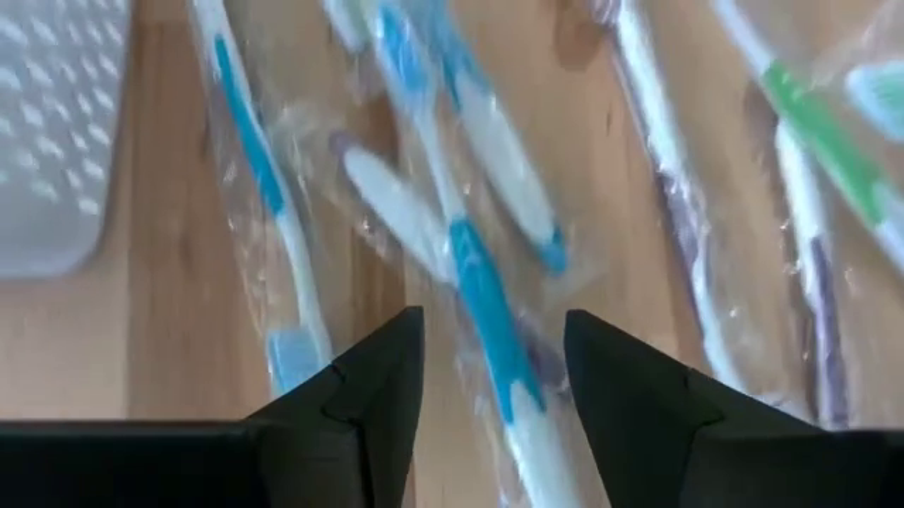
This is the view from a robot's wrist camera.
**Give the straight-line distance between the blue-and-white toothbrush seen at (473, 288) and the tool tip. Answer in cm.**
3.1

